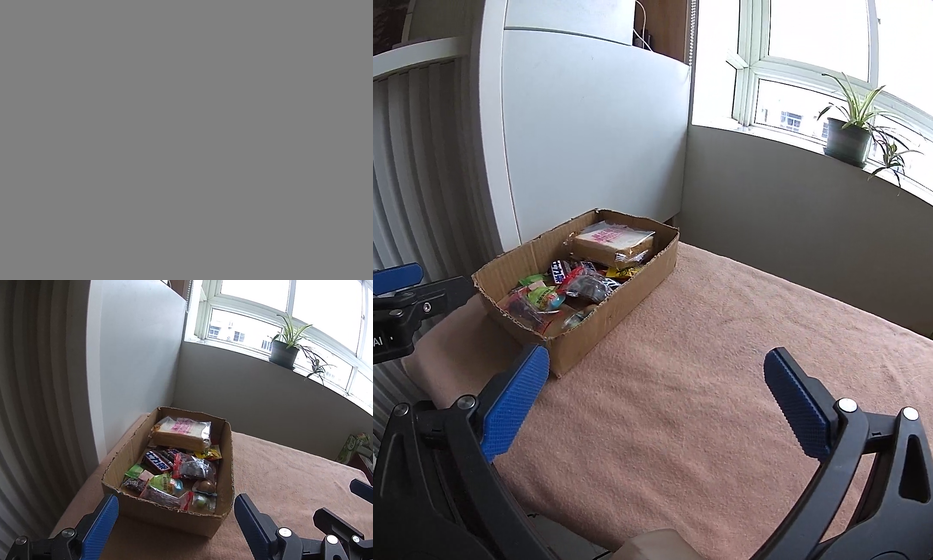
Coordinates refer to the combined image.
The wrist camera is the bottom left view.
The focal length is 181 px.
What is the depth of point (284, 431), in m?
0.86
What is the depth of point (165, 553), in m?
0.21
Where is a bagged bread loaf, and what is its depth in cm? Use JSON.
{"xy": [181, 432], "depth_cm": 34.6}
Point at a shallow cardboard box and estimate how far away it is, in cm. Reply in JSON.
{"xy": [221, 458], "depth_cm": 34.3}
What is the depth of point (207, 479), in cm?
29.3
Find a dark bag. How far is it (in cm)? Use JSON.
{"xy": [194, 469], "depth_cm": 29.0}
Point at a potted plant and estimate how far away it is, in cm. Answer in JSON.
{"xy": [285, 349], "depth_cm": 63.9}
